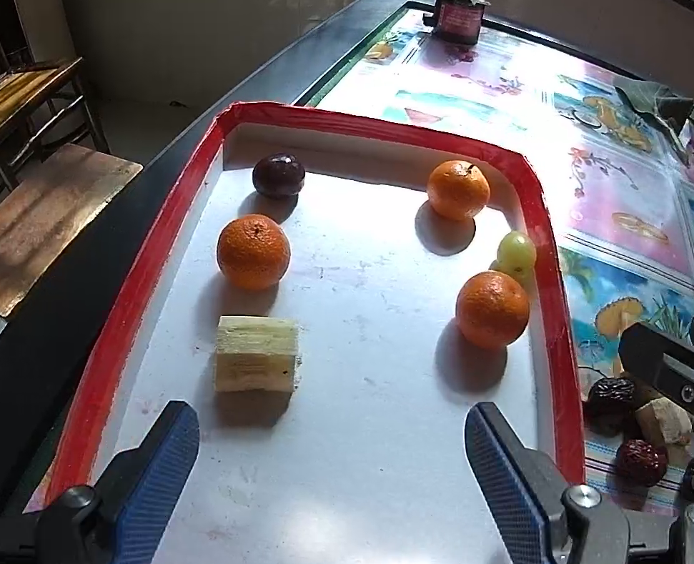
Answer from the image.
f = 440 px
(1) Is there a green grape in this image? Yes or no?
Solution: yes
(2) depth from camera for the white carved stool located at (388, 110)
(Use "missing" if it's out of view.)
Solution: missing
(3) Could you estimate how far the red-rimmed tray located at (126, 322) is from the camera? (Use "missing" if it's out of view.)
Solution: 18.2 cm
